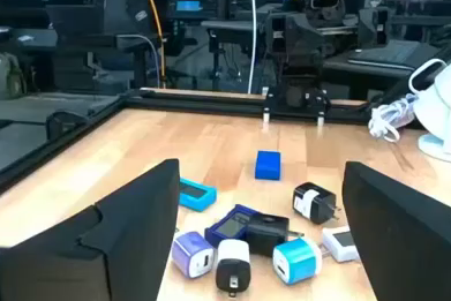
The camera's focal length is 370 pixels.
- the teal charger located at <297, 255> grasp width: 45mm
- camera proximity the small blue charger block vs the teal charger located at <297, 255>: the teal charger
